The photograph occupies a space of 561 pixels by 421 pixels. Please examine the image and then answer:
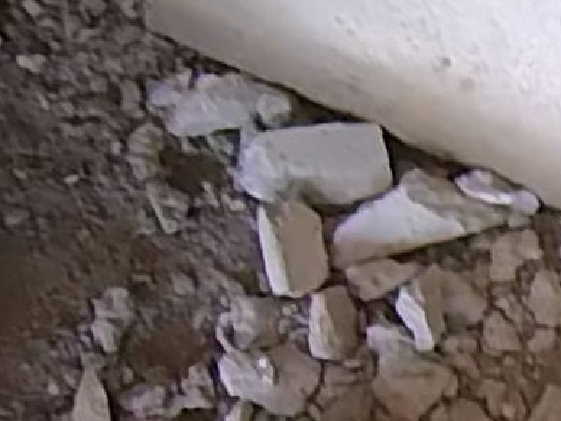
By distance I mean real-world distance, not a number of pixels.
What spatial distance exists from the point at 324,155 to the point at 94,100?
190 millimetres

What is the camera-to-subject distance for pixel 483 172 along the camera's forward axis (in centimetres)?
68.5

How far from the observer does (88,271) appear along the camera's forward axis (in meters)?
0.731

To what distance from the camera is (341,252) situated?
69.8cm

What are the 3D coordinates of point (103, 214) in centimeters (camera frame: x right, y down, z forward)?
(-12.9, 0.3, 74.5)

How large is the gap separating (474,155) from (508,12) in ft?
0.579

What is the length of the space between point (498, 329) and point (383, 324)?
3.22 inches

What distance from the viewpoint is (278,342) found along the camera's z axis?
0.662 metres

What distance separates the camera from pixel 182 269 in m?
0.717

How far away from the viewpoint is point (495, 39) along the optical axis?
21.49 inches

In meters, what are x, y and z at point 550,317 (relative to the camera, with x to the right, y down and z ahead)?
(0.190, 0.076, 0.667)

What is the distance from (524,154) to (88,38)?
0.359 meters

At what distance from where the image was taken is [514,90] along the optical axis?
0.581 meters

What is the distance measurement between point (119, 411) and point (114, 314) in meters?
0.072

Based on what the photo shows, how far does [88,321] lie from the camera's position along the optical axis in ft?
2.328

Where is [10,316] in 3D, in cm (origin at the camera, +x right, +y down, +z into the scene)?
(-18.8, 7.5, 71.6)

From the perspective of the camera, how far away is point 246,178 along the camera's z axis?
721mm
